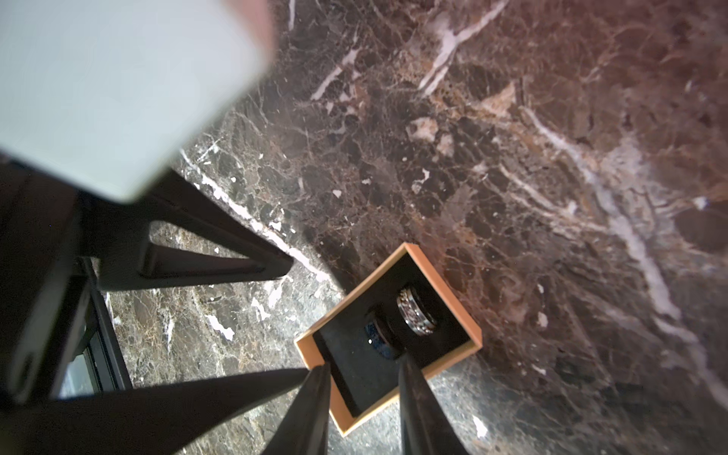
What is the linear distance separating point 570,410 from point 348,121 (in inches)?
6.53

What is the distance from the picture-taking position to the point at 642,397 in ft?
0.304

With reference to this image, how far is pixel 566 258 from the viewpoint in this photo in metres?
0.105

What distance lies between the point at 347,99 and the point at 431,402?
14.9cm

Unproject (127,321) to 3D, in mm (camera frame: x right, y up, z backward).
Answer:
(-234, -82, -256)

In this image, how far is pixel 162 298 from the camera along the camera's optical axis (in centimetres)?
23.0

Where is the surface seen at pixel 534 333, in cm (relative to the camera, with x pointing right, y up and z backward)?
(7.4, -3.9, -10.8)

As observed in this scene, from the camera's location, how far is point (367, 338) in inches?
5.16

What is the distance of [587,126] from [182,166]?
0.913ft

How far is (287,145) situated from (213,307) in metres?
0.130

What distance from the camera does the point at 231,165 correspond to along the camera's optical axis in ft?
0.648

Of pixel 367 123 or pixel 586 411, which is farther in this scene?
pixel 367 123

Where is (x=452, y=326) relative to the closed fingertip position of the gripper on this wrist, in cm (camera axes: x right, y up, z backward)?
(4.1, 1.2, -2.0)

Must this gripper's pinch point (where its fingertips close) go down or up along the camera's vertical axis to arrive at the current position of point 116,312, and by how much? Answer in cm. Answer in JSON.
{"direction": "down", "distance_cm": 2.6}

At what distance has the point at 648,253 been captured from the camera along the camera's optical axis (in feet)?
0.309

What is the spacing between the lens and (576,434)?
10.0cm

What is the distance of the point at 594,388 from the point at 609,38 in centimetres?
12.9

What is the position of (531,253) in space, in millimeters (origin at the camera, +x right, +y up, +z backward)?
(74, -8, -110)

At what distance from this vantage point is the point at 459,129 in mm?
125

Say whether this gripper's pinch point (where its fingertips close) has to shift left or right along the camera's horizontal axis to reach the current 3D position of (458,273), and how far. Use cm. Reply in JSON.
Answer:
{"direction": "right", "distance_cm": 4.6}

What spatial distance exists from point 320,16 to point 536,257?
7.23 inches

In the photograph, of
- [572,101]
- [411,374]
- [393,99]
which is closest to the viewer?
[411,374]

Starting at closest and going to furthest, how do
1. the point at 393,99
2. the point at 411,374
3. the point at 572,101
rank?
the point at 411,374
the point at 572,101
the point at 393,99

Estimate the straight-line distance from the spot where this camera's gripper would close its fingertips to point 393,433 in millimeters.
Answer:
61

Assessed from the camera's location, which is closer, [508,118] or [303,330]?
[508,118]

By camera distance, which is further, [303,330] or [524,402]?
[303,330]

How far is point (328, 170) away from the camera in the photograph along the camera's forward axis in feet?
0.517
